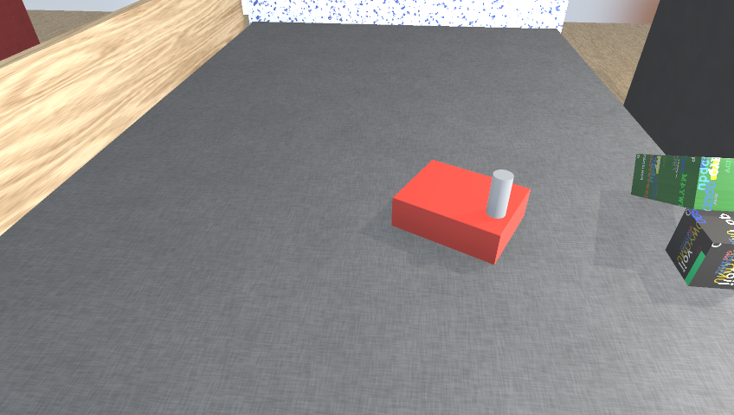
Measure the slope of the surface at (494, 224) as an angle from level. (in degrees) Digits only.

0

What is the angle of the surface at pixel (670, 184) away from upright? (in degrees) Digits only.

0

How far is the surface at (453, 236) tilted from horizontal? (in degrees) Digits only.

90

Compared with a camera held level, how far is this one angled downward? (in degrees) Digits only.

36

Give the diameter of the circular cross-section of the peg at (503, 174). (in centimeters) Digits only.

2

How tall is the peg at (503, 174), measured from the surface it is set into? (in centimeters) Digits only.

4

